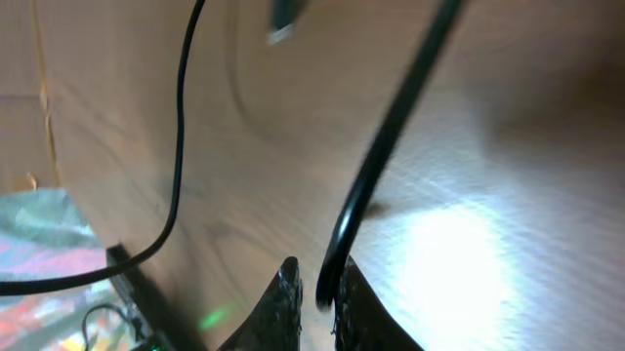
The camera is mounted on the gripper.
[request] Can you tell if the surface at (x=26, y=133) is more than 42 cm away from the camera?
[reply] yes
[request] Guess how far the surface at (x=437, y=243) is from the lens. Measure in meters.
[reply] 0.153 m
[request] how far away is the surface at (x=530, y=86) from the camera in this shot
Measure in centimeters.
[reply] 11.8 cm
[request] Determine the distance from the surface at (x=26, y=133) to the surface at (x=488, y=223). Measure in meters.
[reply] 0.857 m
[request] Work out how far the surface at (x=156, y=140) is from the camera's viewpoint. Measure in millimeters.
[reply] 340 mm
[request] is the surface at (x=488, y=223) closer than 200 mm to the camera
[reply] yes
